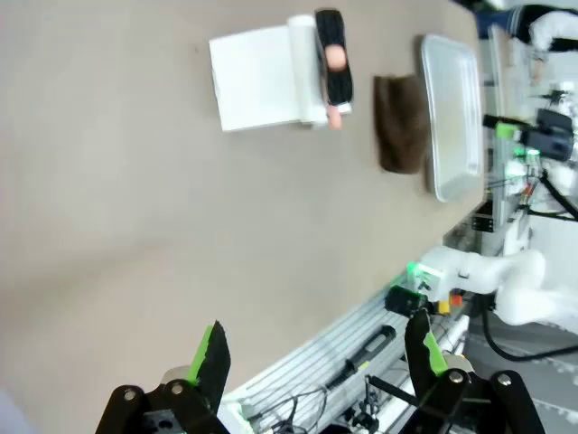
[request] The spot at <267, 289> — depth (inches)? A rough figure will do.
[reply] 17
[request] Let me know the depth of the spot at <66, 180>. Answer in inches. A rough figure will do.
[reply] 10
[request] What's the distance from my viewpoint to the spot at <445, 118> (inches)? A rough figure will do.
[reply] 26
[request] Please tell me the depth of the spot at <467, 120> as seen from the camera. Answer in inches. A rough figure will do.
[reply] 29
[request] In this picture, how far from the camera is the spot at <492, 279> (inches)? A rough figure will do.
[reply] 32
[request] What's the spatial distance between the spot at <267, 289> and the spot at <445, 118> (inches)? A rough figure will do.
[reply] 22
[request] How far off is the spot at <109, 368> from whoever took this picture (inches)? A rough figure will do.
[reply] 12
